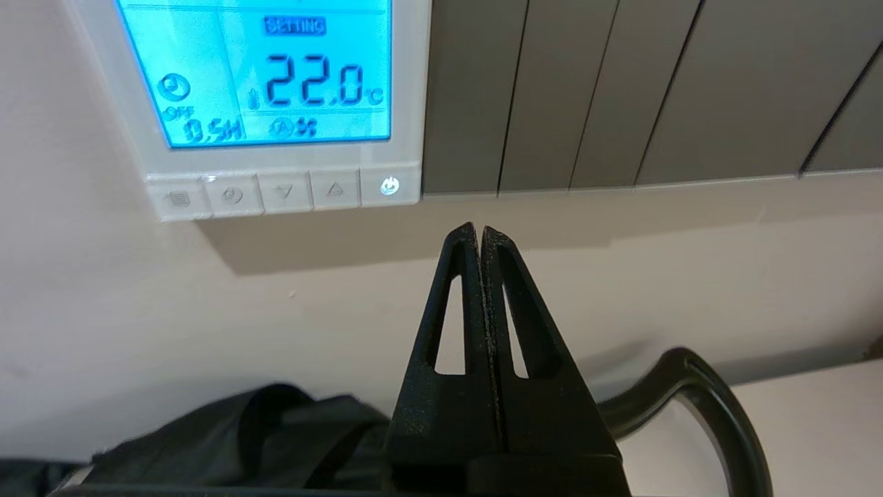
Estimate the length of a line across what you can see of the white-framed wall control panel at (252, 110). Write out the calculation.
Real size: about 8.6 cm
Endpoints: (114, 110), (425, 110)
Size in the image = 425 - 114 = 311 px
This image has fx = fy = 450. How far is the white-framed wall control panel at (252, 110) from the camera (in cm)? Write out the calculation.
Distance = focal length * real size / size in the image = 450 * 8.6 / 311 = 12.4 cm
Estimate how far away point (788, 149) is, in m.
0.189
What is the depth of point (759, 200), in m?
0.230
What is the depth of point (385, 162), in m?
0.148
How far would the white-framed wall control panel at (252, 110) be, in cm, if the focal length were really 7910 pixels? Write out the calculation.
Distance = focal length * real size / size in the image = 7910 * 8.6 / 311 = 218.7 cm
